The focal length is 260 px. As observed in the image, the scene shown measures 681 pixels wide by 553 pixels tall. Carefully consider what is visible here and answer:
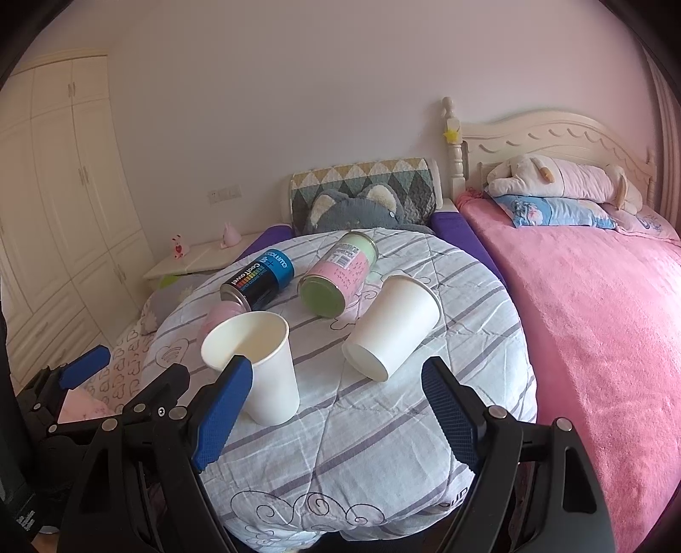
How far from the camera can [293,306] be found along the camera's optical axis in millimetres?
380

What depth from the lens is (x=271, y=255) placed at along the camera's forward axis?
1.321 feet

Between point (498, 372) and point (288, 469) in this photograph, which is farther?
point (498, 372)

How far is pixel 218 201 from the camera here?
57.94 inches

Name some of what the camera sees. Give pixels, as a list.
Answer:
- pink bed (596, 306)

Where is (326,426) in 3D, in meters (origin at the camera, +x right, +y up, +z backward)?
(-0.008, -0.117, -0.206)

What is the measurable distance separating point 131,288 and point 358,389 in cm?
209.4

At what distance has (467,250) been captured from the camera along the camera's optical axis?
0.72 m

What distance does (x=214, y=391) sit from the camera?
8.3 cm

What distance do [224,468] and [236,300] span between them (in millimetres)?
223

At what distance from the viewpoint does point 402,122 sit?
3.466ft

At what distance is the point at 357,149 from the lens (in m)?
1.18

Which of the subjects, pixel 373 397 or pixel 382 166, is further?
pixel 382 166

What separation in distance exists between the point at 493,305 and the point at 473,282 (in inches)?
2.34

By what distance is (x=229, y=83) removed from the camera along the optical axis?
3.407 ft

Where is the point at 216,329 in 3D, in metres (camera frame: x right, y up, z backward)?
(-0.104, -0.033, -0.211)

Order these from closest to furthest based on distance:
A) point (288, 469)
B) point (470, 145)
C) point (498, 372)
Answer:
point (288, 469)
point (498, 372)
point (470, 145)

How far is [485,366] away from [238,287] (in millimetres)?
316
